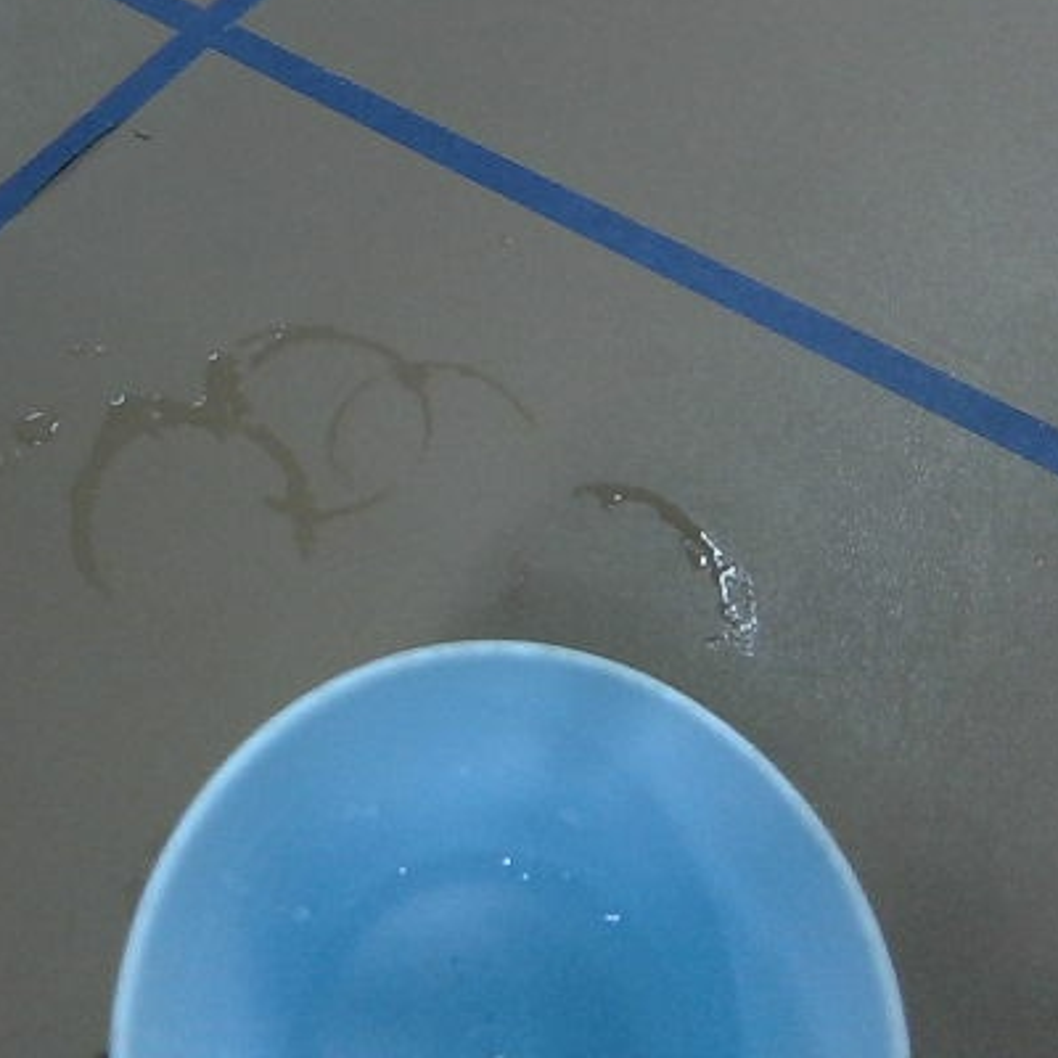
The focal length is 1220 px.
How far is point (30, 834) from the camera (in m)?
0.212
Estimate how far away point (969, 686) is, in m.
0.220
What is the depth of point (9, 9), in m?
0.323
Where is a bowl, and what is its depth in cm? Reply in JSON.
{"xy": [488, 847], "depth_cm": 18.7}
